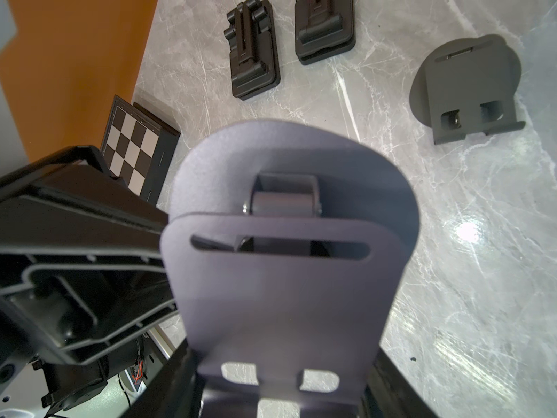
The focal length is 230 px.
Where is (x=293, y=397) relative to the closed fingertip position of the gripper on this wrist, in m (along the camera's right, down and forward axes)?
(0.004, 0.011, -0.015)

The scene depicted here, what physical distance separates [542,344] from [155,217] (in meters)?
0.31

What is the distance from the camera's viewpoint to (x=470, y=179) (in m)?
0.22

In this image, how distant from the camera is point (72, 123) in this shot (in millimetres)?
485

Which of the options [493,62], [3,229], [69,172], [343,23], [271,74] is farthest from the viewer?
[271,74]

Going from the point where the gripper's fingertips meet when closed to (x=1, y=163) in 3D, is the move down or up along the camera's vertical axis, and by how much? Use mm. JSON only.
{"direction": "up", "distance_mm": 66}

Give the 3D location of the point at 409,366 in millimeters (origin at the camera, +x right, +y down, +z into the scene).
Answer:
(139, 155, 249)

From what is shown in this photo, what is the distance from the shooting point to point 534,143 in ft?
0.66

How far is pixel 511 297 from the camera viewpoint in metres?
0.21

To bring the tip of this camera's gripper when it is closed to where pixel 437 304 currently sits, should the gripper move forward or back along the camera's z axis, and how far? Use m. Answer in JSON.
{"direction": "forward", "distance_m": 0.141}

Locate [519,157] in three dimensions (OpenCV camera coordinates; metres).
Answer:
(0.216, -0.043, 0.207)

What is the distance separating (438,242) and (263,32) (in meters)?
0.32

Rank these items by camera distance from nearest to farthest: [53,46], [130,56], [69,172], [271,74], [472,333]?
[69,172], [472,333], [271,74], [53,46], [130,56]

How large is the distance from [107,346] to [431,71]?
30.5 centimetres

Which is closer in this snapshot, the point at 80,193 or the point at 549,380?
the point at 80,193

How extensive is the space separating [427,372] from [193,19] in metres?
0.57

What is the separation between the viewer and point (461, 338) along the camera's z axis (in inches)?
8.96

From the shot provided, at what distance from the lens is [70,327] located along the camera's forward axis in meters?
0.09

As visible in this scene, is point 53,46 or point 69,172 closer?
point 69,172

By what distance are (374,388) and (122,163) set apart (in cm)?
49.8

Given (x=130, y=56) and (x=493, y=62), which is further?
(x=130, y=56)

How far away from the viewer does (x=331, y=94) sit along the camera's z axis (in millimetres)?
286

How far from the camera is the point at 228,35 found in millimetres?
333

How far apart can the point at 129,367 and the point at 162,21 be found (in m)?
0.61

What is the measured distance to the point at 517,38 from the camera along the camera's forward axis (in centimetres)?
20.6

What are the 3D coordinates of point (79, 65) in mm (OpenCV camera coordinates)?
(-383, -257, 448)

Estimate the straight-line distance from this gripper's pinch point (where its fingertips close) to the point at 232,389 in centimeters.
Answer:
2.4
